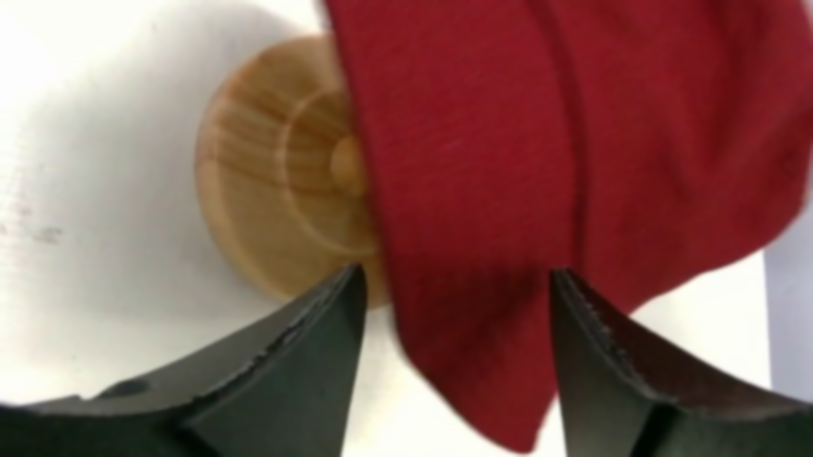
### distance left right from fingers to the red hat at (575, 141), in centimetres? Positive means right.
3.0

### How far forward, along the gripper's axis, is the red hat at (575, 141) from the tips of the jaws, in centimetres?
3.3

